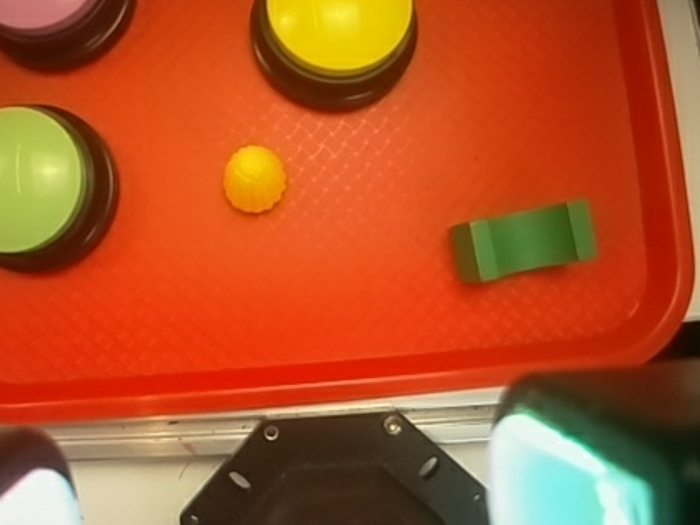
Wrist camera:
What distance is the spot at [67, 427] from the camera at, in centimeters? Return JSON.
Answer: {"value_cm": 27.5}
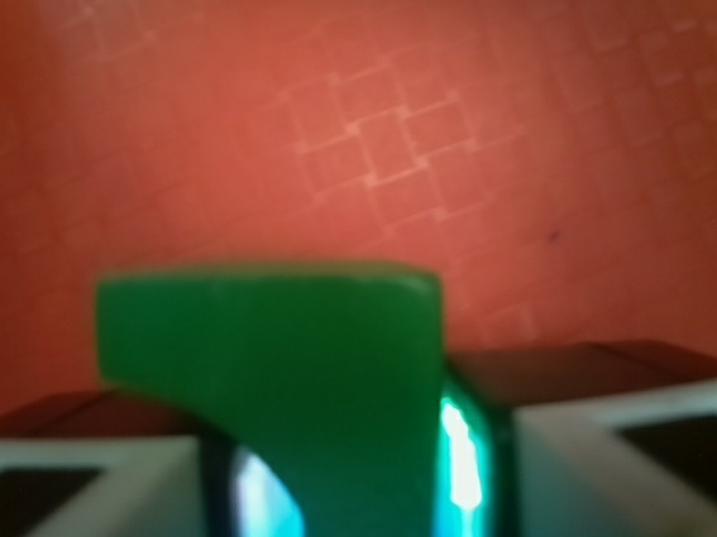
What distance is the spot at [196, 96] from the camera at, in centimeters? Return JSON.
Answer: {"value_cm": 7.3}
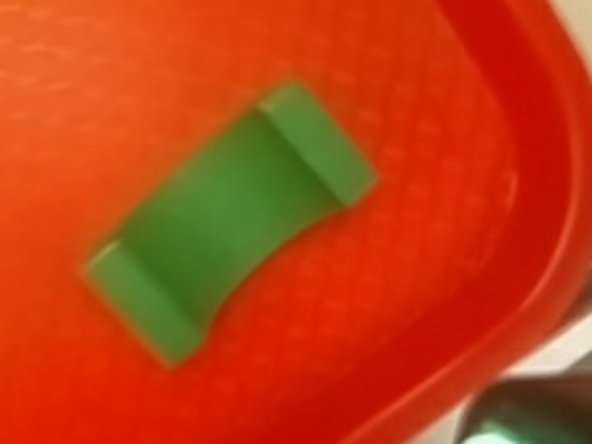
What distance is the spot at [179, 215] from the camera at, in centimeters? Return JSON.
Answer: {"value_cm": 18.4}
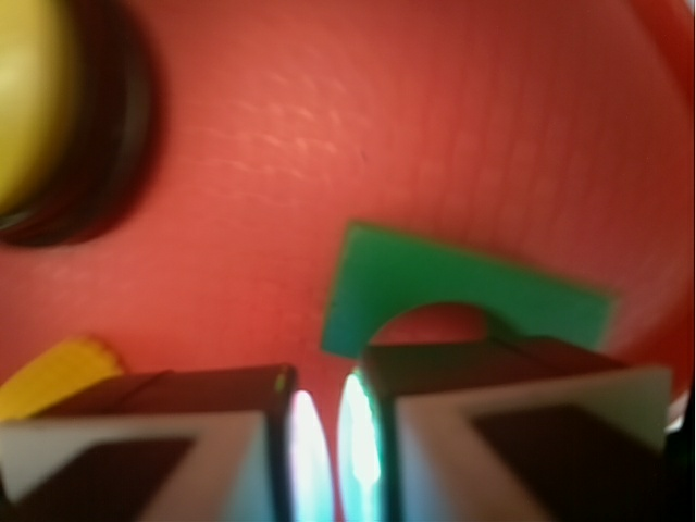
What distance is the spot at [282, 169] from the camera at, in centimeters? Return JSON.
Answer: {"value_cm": 10.8}
